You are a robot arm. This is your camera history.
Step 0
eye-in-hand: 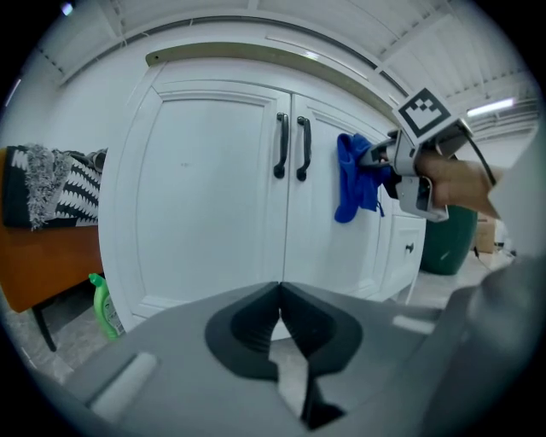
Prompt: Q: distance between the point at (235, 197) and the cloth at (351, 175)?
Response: 19.9 cm

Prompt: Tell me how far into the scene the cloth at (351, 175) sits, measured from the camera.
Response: 20.0 cm

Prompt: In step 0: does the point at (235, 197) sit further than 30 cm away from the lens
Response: No

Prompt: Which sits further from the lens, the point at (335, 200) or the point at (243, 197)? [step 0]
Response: The point at (335, 200)

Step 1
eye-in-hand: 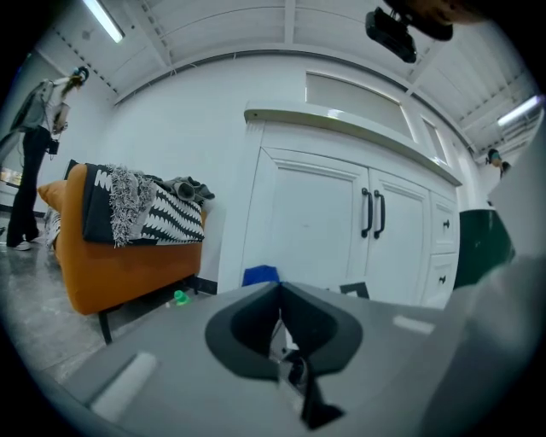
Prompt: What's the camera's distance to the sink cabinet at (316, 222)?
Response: 27.4 cm

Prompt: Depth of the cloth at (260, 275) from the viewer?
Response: 22.9 cm

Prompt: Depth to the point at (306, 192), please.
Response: 28.2 cm

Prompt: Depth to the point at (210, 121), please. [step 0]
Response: 16.4 cm

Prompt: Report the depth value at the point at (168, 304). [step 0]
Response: 15.3 cm

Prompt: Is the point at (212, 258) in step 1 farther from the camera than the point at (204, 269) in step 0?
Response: Yes

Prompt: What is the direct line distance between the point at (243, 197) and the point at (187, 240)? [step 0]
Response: 10.3 cm

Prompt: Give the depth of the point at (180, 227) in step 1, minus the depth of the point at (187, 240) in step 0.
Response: 28.9 cm

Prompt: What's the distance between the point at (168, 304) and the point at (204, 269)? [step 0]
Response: 10.1 cm

